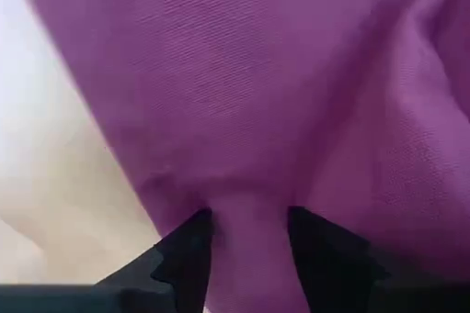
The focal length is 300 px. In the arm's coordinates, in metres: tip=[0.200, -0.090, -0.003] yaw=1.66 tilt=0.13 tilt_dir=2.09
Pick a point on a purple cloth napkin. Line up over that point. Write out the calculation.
Purple cloth napkin: pixel (326, 106)
Where the gripper would land: (251, 215)
Offset right in the picture ≈ 0.026 m
Offset up in the picture ≈ 0.041 m
Picture right, in the arm's axes = (cos(yaw), sin(yaw)) = (cos(1.66), sin(1.66)) = (-0.089, 0.996)
Picture up, in the arm's axes = (-sin(yaw), cos(yaw)) = (-0.996, -0.089)
Move = offset right × picture right + offset up × picture up = 0.026 × (-0.089, 0.996) + 0.041 × (-0.996, -0.089) = (-0.043, 0.022) m
Goal = tip + move = (0.200, -0.090) + (-0.043, 0.022) = (0.157, -0.068) m
Distance to move = √((-0.043)² + 0.022²) = 0.048 m
Lined up before moving (within 0.02 m)? 0.048 ≥ 0.02, so no
